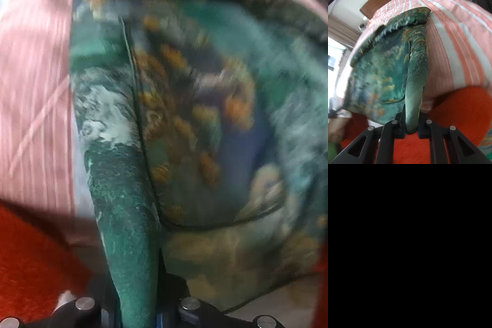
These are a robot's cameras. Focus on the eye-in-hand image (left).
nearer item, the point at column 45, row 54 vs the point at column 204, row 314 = point at column 204, row 314
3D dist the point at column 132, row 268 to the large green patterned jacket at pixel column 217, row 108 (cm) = 11.4
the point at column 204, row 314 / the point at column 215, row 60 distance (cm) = 16.0
